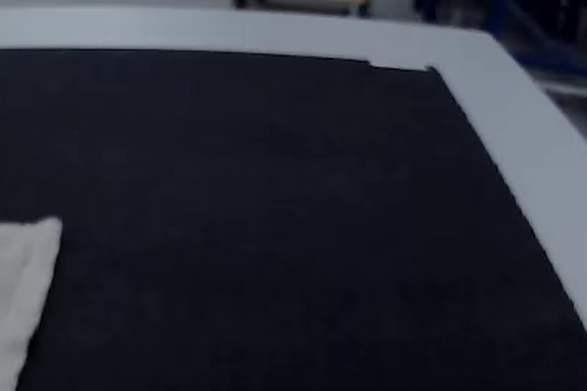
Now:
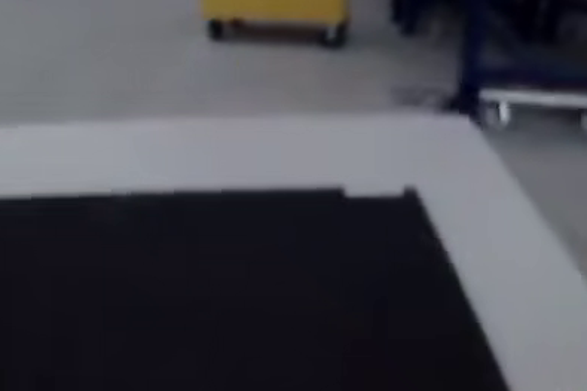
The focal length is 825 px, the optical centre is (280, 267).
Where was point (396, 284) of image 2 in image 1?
[416, 126]
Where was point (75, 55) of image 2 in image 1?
hidden
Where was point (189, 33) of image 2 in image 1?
out of view
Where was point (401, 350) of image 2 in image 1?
[422, 170]
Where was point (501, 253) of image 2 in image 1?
[519, 122]
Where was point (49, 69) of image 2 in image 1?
hidden
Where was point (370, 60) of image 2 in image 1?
hidden
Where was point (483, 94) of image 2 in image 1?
hidden
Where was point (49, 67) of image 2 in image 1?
hidden
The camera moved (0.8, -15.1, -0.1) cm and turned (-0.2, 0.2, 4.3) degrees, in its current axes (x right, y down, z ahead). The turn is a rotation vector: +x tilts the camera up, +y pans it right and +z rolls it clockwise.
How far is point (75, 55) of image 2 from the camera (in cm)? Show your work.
In image 1: hidden, so can't triangulate
Estimated depth: about 360.3 cm
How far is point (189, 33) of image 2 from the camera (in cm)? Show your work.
In image 1: out of view, so can't triangulate
Estimated depth: about 387.9 cm
